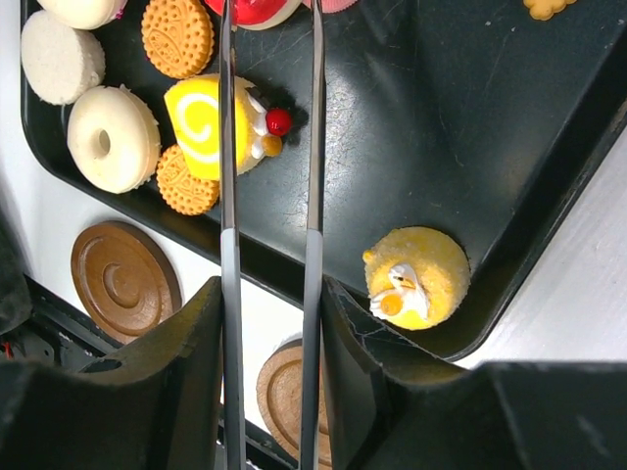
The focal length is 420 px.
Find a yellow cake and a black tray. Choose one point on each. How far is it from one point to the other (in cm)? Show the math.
Yellow cake: pixel (415, 261), depth ~ 21.1 cm
Black tray: pixel (485, 97), depth ~ 20.0 cm
Gap in the image plane ~ 8.4 cm
Depth gap = 21.1 - 20.0 = 1.1 cm
Total distance = sqrt(gap in the image plane**2 + depth gap**2) = sqrt(8.4**2 + 1.1**2) = 8.5 cm
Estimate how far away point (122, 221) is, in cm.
33.2
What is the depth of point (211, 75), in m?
0.228
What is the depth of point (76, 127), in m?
0.280
